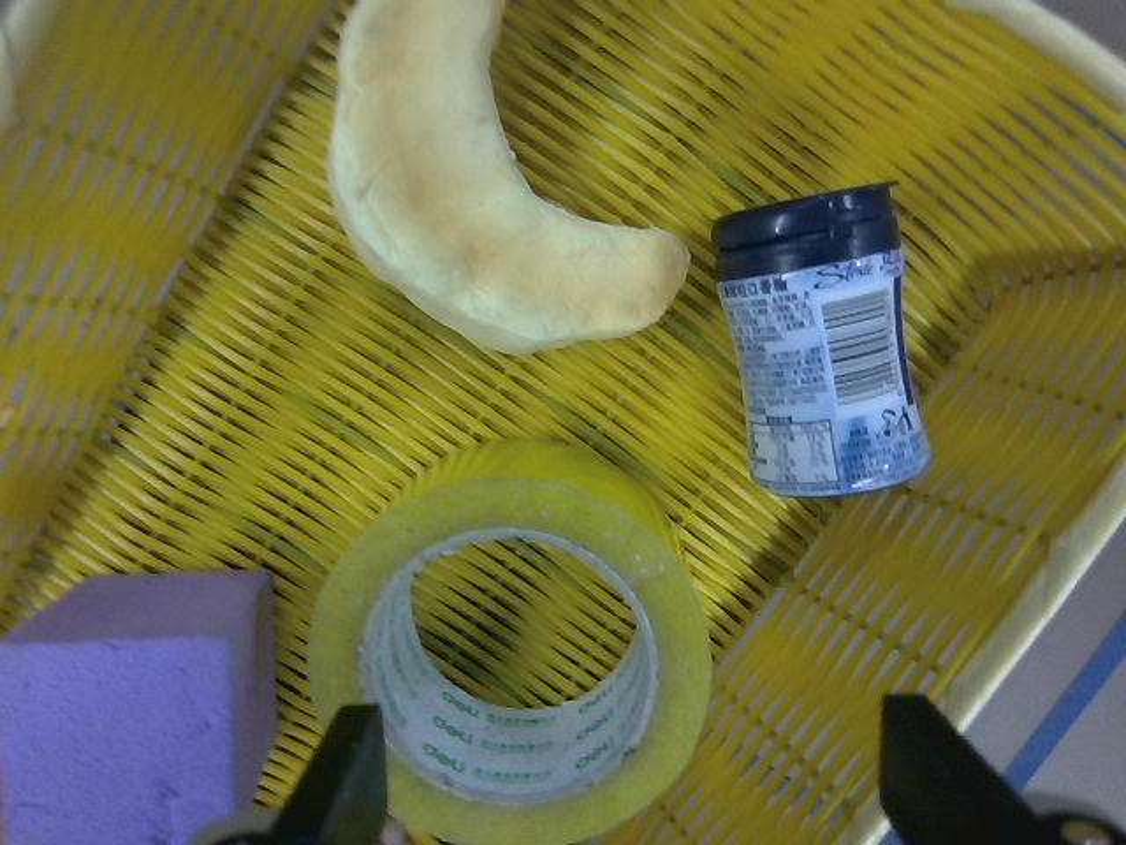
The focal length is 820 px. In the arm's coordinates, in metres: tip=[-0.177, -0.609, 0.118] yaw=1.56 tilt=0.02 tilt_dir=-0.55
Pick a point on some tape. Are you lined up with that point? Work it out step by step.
Tape: at (482, 773)
Where the gripper would land: (609, 561)
Offset right in the image ≈ -0.039 m
Offset up in the image ≈ -0.051 m
Image right, in the arm's axes = (cos(yaw), sin(yaw)) = (cos(1.56), sin(1.56)) = (0.011, 1.000)
Image up, in the arm's axes = (-sin(yaw), cos(yaw)) = (-1.000, 0.011)
Move = offset right × image right + offset up × image up = -0.039 × (0.011, 1.000) + (-0.051) × (-1.000, 0.011) = (0.051, -0.040) m
Goal = tip + move = (-0.177, -0.609) + (0.051, -0.040) = (-0.126, -0.649) m
Length of the move = √(0.051² + (-0.040)²) = 0.065 m
Lined up (within 0.02 m)? 0.065 ≥ 0.02, so no
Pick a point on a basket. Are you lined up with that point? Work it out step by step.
Basket: at (220, 396)
Where the gripper would land: (609, 561)
Offset right in the image ≈ -0.124 m
Offset up in the image ≈ 0.057 m
Image right, in the arm's axes = (cos(yaw), sin(yaw)) = (cos(1.56), sin(1.56)) = (0.011, 1.000)
Image up, in the arm's axes = (-sin(yaw), cos(yaw)) = (-1.000, 0.011)
Move = offset right × image right + offset up × image up = -0.124 × (0.011, 1.000) + 0.057 × (-1.000, 0.011) = (-0.058, -0.123) m
Goal = tip + move = (-0.177, -0.609) + (-0.058, -0.123) = (-0.235, -0.732) m
Length of the move = √((-0.058)² + (-0.123)²) = 0.136 m
Lined up (within 0.02 m)? 0.136 ≥ 0.02, so no
